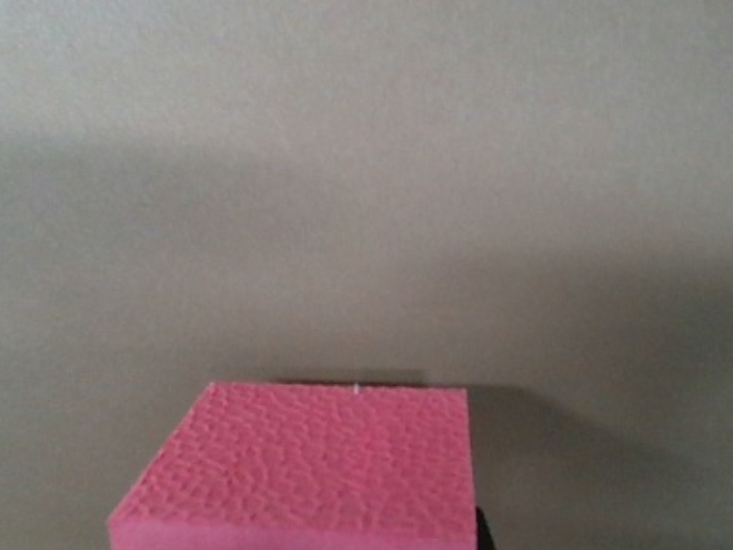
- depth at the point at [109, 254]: 18.9 cm.
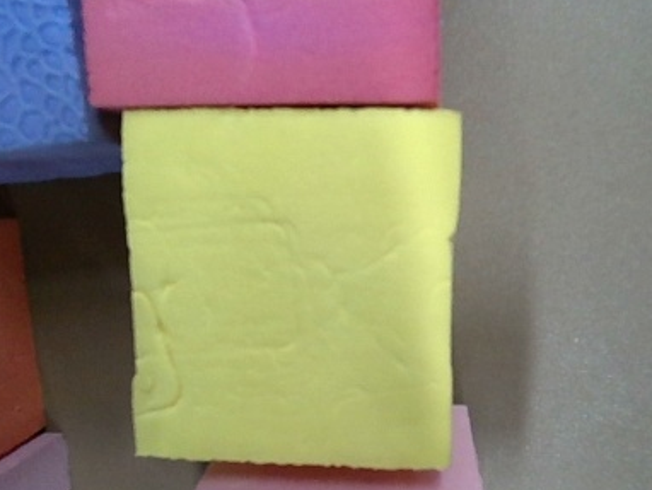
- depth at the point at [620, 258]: 16.0 cm.
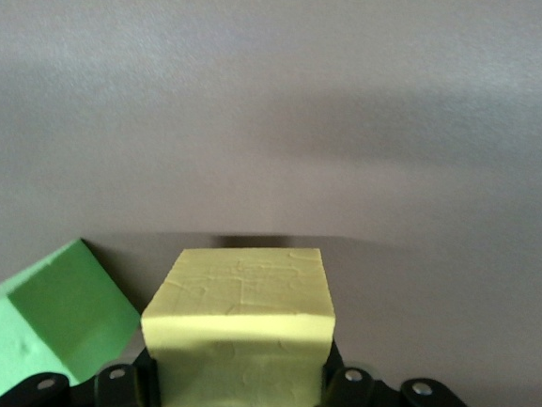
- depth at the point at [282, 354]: 11.6 cm.
